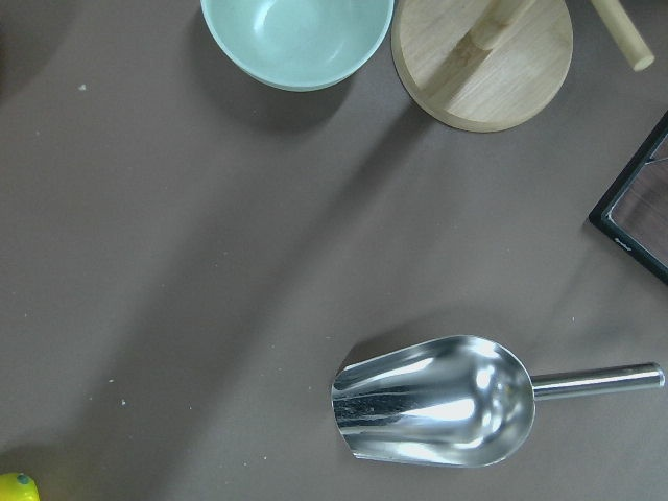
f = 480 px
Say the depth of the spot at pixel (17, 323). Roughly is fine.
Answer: 37 centimeters
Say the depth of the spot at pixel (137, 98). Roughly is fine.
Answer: 38 centimeters
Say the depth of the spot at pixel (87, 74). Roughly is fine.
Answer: 38 centimeters
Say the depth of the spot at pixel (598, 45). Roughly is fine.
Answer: 41 centimeters
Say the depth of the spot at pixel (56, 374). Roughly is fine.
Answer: 37 centimeters
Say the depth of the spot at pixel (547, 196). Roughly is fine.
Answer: 40 centimeters
